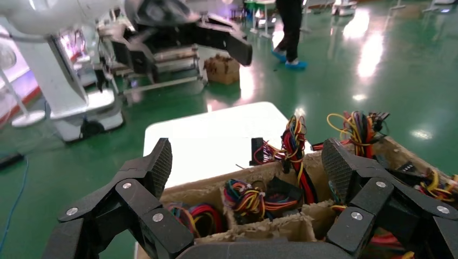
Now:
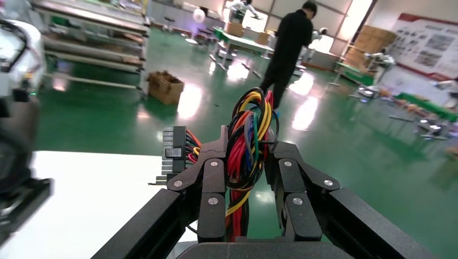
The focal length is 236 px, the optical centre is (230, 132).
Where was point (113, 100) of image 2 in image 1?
[182, 95]
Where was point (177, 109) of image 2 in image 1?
[239, 84]
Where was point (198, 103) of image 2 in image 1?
[257, 74]
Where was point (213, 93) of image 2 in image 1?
[266, 61]
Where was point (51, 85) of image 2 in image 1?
[132, 100]
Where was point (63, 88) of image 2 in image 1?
[140, 99]
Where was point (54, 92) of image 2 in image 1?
[135, 105]
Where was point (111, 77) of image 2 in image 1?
[173, 78]
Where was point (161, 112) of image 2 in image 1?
[226, 92]
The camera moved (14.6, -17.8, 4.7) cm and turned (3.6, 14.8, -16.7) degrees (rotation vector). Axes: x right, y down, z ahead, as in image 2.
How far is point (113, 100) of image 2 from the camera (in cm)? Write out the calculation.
In image 1: (182, 95)
Lens distortion: small
Corrected for the turn = (182, 95) rotated by (-3.6, -14.8, 16.7) degrees = (127, 85)
Disparity in y = 85 - 100 = -15 px
Pixels from centre = 85 - 132 = -47 px
Depth = (focal length * move down - pixels from centre * move ahead) / disparity = (236 * (-17.8) - (-47) * 4.7) / (-15) = (-4200.8 - (-220.9)) / (-15) = -3979.9 / (-15) = 265.3 cm
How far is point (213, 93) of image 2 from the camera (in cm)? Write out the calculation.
In image 1: (266, 61)
Lens distortion: small
Corrected for the turn = (266, 61) rotated by (-3.6, -14.8, 16.7) degrees = (222, 82)
Disparity in y = 82 - 93 = -11 px
Pixels from centre = 82 - 132 = -50 px
Depth = (focal length * move down - pixels from centre * move ahead) / disparity = (236 * (-17.8) - (-50) * 4.7) / (-11) = (-4200.8 - (-235)) / (-11) = -3965.8 / (-11) = 360.5 cm
